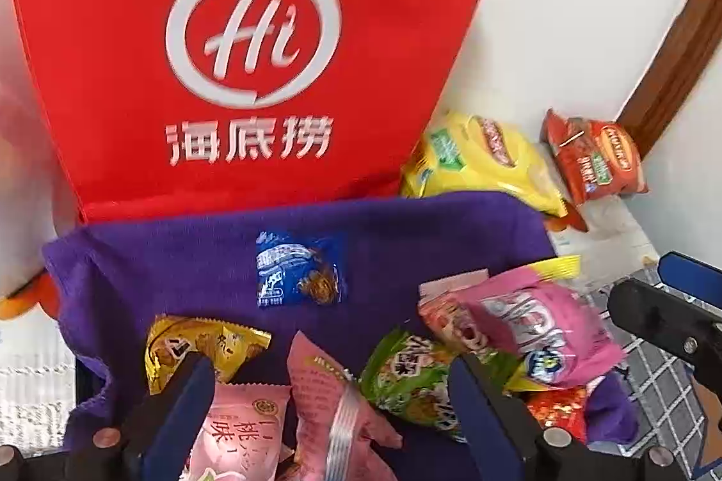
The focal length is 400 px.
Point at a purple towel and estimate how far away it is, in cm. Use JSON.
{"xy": [119, 275], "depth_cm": 22.2}
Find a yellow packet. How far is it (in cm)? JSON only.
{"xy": [229, 344], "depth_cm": 20.0}
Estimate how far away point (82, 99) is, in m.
0.157
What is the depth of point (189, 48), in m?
0.159
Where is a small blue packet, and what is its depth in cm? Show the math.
Pixel: (297, 272)
Edges: (257, 269), (344, 266)
Size in pixels = √((344 - 257)² + (269 - 266)²) = 87 px
Real size ≈ 5.8 cm
Distance = focal length × real size / size in pixels = 400 × 5.8 / 87 = 26.7 cm
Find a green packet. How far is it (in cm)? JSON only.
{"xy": [403, 378], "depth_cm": 19.6}
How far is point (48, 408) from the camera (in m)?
0.180
